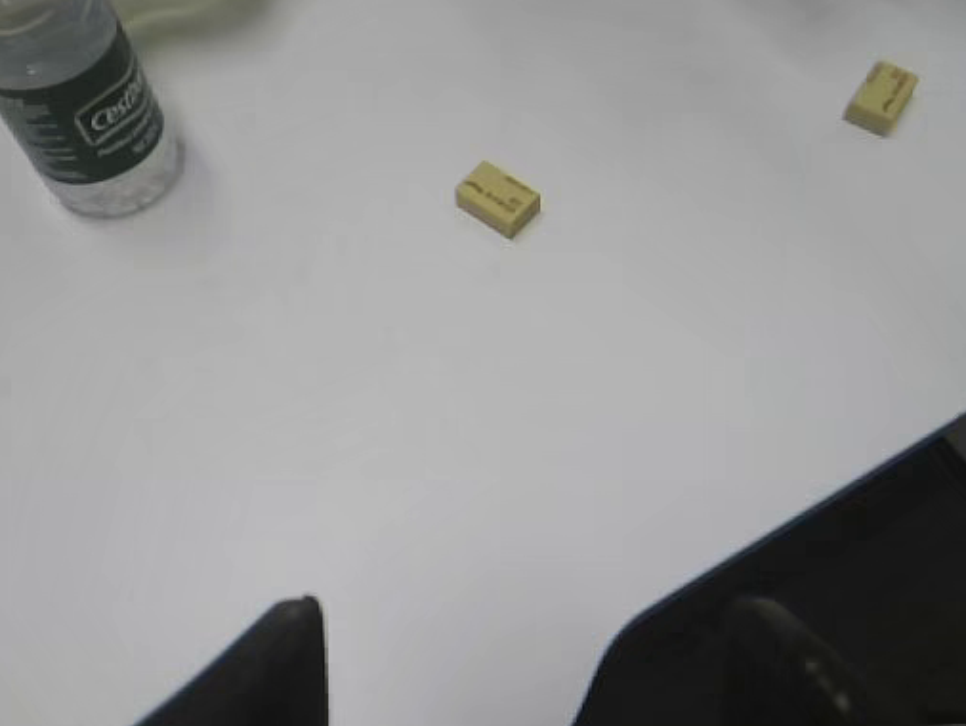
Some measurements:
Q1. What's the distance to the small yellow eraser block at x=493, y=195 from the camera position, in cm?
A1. Estimated at 40.1 centimeters.

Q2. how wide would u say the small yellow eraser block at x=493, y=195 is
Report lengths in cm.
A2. 2.3 centimeters

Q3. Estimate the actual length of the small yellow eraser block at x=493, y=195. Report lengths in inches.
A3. 1.3 inches end to end.

